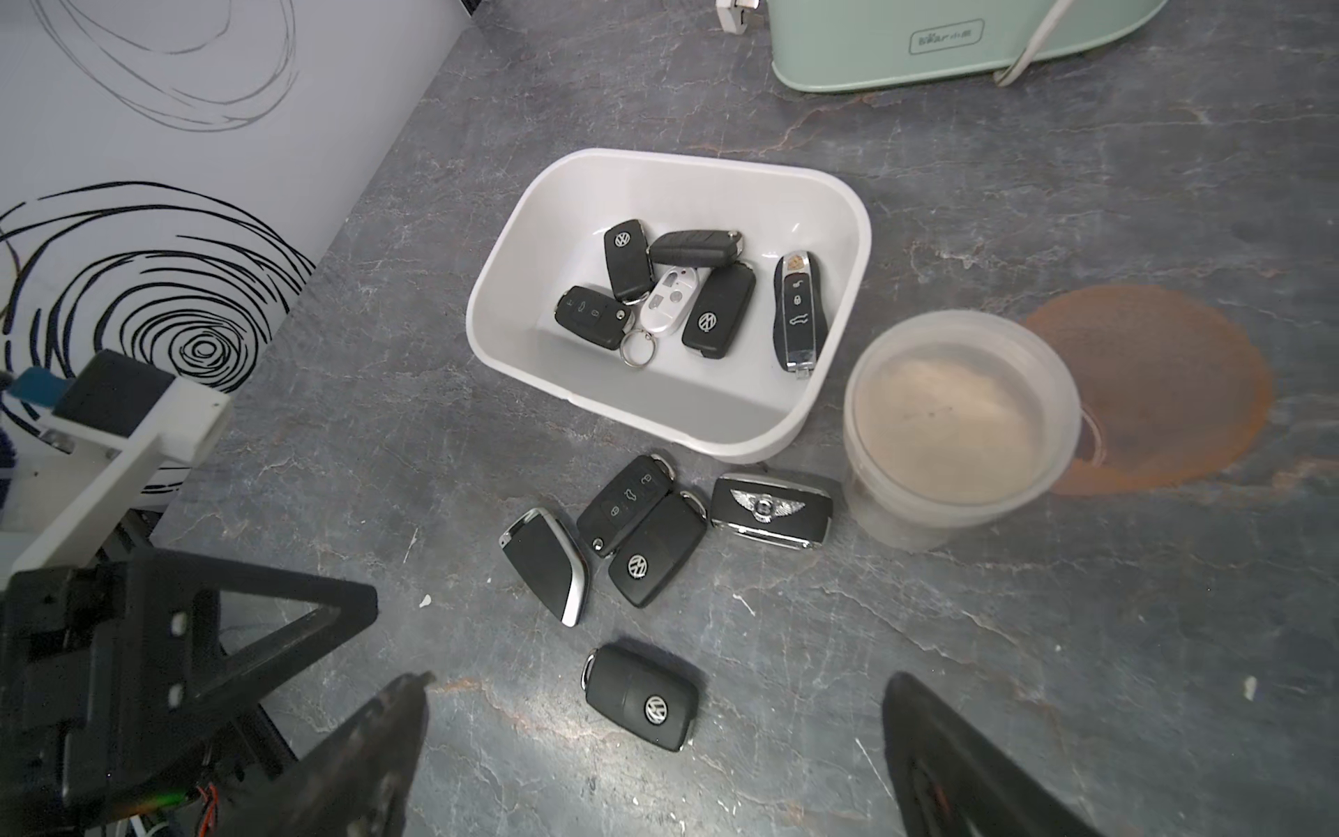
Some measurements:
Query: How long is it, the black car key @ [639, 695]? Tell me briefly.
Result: I make the black car key @ [639, 695] about 0.067 m.
